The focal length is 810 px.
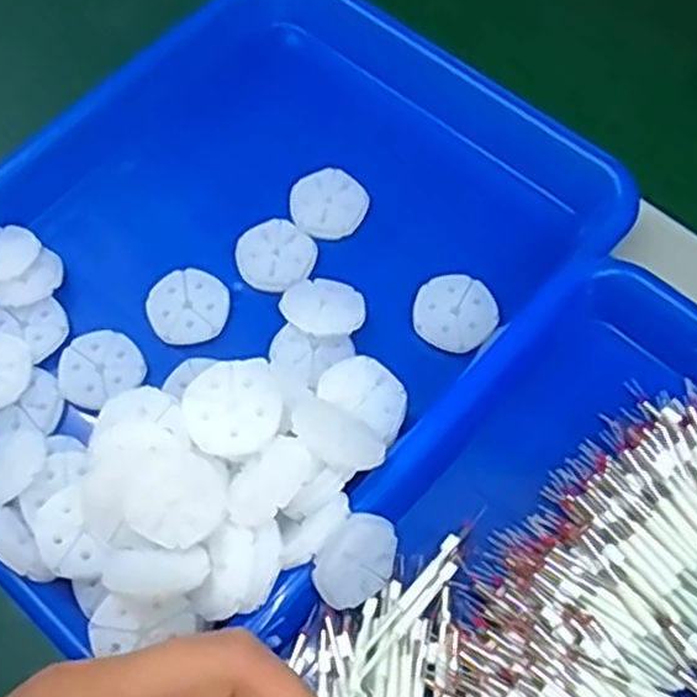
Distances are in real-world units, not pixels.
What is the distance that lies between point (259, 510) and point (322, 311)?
0.111 meters

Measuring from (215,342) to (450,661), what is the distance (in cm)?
17.4

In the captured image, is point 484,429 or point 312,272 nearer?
point 484,429

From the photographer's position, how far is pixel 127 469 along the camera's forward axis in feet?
0.969

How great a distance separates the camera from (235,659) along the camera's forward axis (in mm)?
224

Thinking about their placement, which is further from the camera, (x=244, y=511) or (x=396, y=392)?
(x=396, y=392)

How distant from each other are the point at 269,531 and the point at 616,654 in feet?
0.449

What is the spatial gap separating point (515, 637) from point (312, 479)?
0.325 feet

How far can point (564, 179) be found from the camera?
0.416m

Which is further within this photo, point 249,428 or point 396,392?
point 396,392

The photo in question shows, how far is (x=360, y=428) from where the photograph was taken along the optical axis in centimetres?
31.8

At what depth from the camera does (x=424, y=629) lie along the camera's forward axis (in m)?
0.313

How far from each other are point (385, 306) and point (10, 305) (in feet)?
0.584

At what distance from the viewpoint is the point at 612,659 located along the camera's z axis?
11.75 inches

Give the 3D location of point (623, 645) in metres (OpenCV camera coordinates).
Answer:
(0.104, 0.112, 0.304)

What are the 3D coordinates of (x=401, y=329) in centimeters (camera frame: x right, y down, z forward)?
(2.5, -0.9, 39.3)

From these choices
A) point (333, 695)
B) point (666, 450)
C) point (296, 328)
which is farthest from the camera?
point (296, 328)

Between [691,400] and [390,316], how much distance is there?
0.138 metres

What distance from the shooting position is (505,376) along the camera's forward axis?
353mm

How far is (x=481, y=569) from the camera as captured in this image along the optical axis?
326 mm

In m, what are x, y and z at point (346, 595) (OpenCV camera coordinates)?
(-0.001, 0.097, 0.311)

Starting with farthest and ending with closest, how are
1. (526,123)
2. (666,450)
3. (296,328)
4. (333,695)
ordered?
(526,123)
(296,328)
(666,450)
(333,695)

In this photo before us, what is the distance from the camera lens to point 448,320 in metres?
0.381
